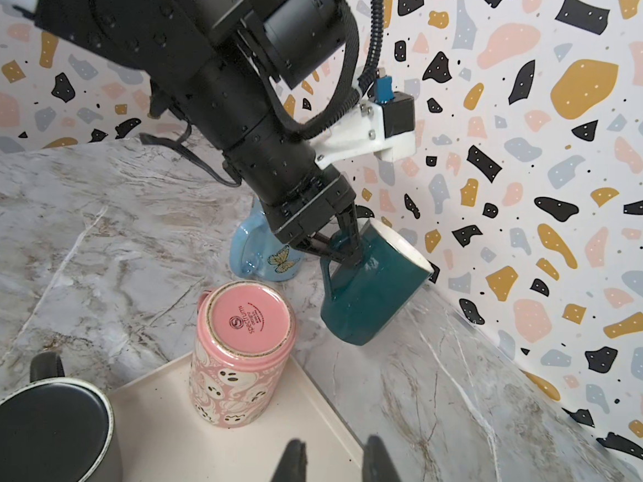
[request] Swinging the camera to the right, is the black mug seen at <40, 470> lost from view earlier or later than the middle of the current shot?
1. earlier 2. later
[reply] 1.
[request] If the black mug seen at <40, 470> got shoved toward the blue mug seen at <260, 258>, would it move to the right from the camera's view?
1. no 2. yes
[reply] 2.
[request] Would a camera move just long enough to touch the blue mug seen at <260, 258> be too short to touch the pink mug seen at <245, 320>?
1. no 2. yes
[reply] 1.
